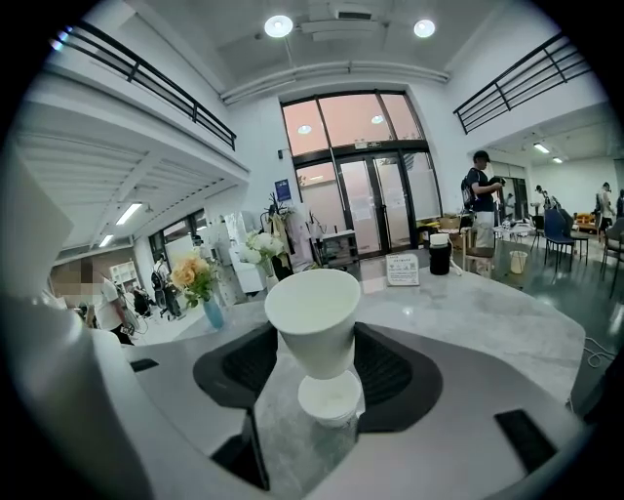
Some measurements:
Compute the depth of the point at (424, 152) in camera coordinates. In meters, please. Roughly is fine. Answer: It's 2.95 meters away.
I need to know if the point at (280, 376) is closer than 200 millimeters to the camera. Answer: no
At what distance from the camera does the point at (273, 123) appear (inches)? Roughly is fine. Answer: The point at (273, 123) sits about 109 inches away.
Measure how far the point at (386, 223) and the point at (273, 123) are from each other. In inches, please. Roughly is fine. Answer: Best guess: 142 inches.
